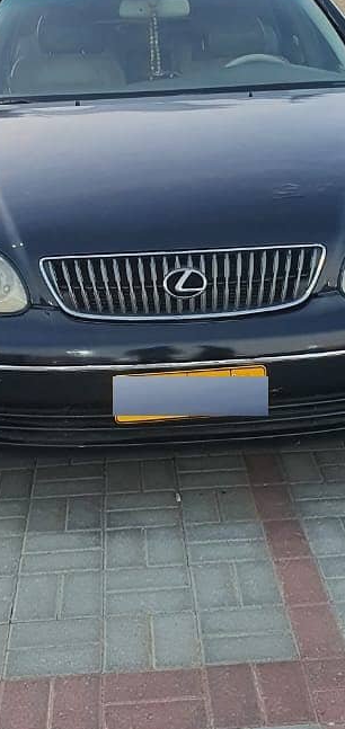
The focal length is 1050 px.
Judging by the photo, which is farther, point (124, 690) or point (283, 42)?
point (283, 42)

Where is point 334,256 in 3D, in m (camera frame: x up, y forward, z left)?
(0.28, 2.69, -0.42)

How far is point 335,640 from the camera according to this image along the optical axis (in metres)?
2.49

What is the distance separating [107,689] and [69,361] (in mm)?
761

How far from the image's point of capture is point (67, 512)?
10.1ft

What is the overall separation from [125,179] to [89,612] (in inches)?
44.9

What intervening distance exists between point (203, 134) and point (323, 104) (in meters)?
0.53

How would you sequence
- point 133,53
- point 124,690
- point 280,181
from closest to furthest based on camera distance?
point 124,690
point 280,181
point 133,53

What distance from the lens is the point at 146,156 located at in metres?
3.06

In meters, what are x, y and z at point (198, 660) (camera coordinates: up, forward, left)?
(-0.65, 2.45, -0.06)

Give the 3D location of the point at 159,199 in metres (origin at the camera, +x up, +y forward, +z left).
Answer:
(0.44, 2.78, 0.04)

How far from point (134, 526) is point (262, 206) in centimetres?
95

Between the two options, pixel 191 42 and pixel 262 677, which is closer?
pixel 262 677

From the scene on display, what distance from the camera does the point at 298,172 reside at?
2907mm

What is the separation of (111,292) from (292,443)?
66 cm

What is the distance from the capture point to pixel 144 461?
3.35 m

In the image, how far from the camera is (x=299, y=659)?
2441 mm

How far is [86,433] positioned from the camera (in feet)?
9.09

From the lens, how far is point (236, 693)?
235 cm

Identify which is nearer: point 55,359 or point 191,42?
point 55,359

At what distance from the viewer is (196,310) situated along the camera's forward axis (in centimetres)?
266

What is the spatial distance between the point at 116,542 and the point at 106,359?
1.83 ft

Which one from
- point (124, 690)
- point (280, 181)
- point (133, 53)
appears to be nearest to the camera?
point (124, 690)
